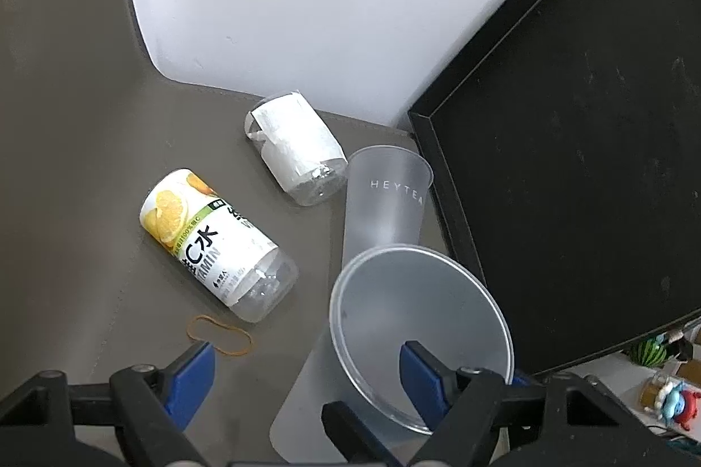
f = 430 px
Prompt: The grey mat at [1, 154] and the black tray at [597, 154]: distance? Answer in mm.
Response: 468

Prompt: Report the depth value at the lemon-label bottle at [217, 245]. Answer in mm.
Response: 313

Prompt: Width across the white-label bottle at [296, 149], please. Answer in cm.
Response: 6.9

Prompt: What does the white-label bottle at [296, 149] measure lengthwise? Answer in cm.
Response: 11.2

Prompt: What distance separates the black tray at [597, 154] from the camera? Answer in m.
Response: 0.325

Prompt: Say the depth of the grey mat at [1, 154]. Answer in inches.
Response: 8.4

